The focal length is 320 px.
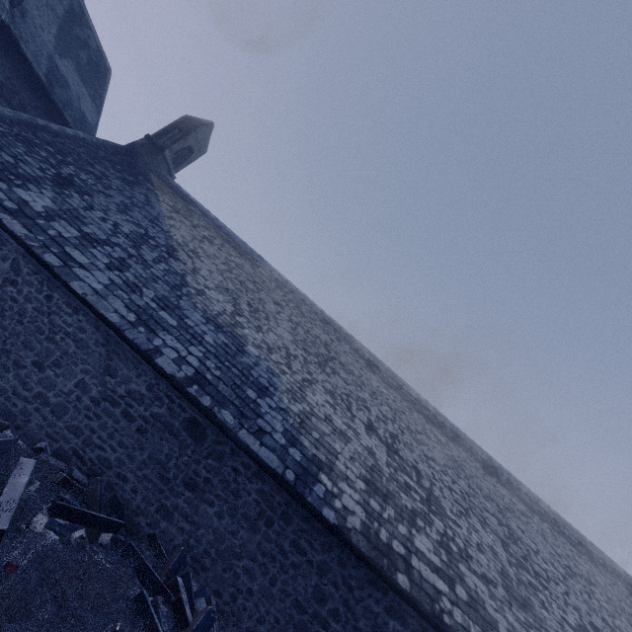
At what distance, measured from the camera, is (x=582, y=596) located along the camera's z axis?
10625mm

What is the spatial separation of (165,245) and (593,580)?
20.2m

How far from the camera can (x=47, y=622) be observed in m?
3.57

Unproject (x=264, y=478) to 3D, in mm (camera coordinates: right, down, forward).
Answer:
(-1125, 3526, 6859)

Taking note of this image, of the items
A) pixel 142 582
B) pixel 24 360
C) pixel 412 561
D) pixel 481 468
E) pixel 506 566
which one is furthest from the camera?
pixel 481 468

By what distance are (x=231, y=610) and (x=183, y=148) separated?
18301 millimetres

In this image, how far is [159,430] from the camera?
22.2ft

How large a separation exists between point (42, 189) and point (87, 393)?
257 inches

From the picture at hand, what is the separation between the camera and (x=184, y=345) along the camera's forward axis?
7.90m

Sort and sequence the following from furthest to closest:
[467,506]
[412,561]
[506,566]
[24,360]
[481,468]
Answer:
[481,468] > [467,506] > [506,566] > [412,561] > [24,360]

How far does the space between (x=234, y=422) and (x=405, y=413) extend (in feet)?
26.9

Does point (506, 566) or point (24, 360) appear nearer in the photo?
point (24, 360)

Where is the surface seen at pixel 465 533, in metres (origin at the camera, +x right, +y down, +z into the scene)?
(4.39, 6.38, 9.27)

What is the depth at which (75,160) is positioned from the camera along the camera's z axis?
11.4 m

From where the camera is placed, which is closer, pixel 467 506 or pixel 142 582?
pixel 142 582

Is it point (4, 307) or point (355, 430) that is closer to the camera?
point (4, 307)

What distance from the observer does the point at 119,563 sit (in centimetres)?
550

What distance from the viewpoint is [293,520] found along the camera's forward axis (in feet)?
22.0

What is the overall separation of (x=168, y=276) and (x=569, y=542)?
19.0 metres

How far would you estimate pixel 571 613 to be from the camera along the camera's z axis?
9.52 m

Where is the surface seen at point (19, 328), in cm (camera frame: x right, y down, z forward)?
(-645, 27, 687)

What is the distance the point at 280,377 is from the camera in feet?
30.5

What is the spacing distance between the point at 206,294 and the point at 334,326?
21.7 feet
